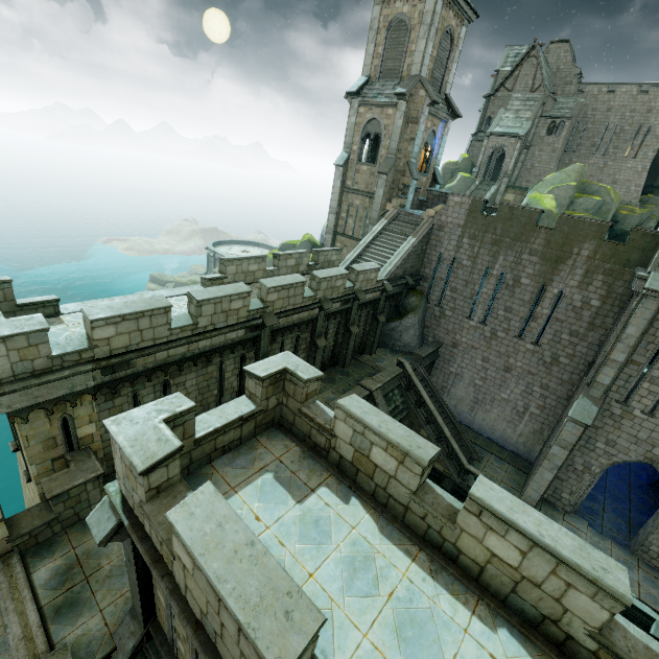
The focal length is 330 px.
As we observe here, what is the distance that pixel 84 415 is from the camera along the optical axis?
995cm

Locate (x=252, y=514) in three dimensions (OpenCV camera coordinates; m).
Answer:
(-1.39, 3.32, 6.01)

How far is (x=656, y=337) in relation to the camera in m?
14.2

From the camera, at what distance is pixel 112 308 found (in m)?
9.36

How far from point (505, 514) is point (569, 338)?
59.5 feet

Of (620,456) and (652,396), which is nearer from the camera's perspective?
(652,396)

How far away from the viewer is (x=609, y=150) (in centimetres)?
4188

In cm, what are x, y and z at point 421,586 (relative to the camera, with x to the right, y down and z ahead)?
(148, 414, 541)

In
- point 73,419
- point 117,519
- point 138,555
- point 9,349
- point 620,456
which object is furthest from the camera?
point 620,456

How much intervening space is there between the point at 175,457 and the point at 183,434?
809 millimetres

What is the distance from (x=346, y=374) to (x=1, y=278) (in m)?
14.9

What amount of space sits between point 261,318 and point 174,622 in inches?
363

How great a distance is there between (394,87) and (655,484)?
3113 centimetres

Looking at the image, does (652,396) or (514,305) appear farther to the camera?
(514,305)

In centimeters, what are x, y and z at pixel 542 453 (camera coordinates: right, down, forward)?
(1189, 694, 1873)

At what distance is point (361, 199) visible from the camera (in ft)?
86.9

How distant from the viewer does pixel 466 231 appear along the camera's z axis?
21395mm

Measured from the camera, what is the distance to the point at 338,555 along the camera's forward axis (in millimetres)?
5632

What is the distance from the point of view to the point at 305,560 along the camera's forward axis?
17.9 feet

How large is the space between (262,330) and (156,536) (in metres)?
9.22

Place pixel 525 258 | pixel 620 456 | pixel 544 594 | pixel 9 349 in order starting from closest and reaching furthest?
1. pixel 544 594
2. pixel 9 349
3. pixel 620 456
4. pixel 525 258

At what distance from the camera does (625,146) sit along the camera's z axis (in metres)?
40.9

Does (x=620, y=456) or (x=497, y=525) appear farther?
(x=620, y=456)
